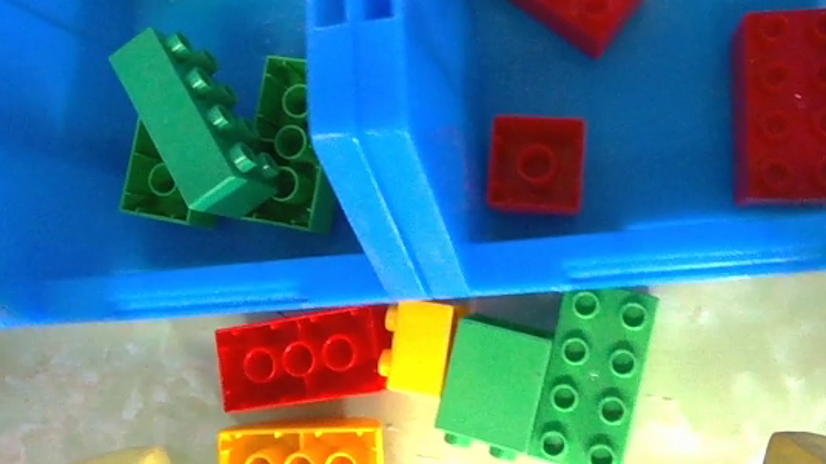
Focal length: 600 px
1. If you stood facing the lens, would the green block seen at (586, 407) be on your right compared to the green brick seen at (151, 195)?
no
2. Scanning the image from right to left, is the green block seen at (586, 407) passed before the green brick seen at (151, 195)?
yes
